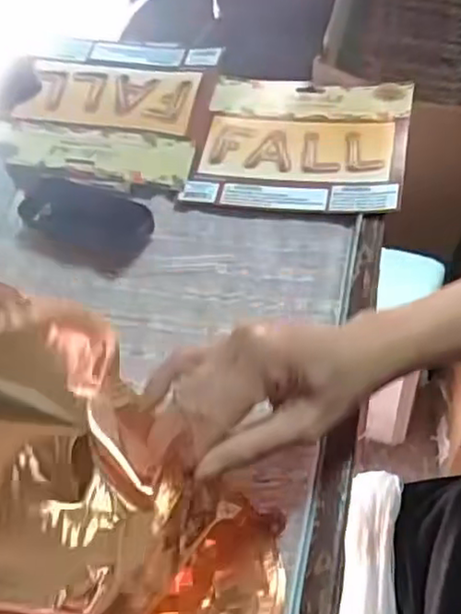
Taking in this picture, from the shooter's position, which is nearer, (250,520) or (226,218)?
(250,520)

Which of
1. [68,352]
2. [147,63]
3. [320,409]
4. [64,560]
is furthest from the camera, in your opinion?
[147,63]

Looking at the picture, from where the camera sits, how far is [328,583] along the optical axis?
0.382 meters

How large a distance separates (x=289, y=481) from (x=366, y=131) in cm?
33.7

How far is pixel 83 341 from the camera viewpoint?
0.436 m

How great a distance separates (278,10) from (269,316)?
1.158 meters

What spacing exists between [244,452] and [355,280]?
8.35 inches

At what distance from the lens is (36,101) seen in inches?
25.54

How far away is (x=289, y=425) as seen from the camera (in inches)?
13.74

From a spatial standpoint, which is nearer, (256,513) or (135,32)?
(256,513)

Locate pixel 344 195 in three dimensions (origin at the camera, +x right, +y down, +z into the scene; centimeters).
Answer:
(9.8, -9.2, 55.8)

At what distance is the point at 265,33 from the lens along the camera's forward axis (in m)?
1.536

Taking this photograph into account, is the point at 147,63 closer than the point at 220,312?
No

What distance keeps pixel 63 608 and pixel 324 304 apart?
279 millimetres

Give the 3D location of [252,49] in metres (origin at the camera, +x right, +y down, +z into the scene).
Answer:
(0.059, -0.573, 1.565)

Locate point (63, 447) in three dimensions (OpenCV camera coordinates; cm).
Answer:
(-9.7, 8.5, 39.6)

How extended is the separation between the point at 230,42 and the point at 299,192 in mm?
1099

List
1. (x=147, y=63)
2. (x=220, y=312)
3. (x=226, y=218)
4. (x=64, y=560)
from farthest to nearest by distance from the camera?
1. (x=147, y=63)
2. (x=226, y=218)
3. (x=220, y=312)
4. (x=64, y=560)

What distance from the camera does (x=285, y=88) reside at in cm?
64.5

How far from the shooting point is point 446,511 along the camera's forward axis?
0.550m

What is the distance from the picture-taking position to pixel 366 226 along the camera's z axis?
0.547 metres

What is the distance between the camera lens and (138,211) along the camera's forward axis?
22.41 inches

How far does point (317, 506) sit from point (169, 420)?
11.4cm
